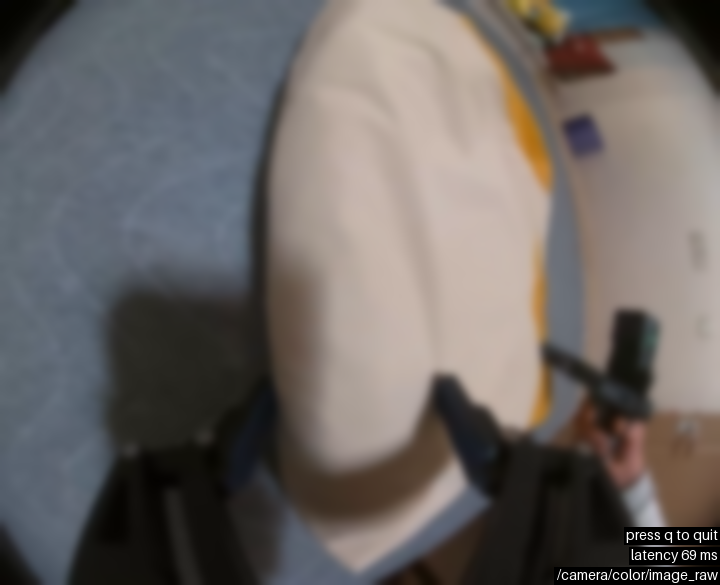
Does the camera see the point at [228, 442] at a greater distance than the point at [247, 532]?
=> No
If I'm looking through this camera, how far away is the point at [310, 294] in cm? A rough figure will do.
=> 11
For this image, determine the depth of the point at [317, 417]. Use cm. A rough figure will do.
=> 11
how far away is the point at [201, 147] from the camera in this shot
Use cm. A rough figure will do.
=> 11
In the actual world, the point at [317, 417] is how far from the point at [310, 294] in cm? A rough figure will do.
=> 5
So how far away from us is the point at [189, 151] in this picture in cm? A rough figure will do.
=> 11
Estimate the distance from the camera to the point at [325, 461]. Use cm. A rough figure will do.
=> 11
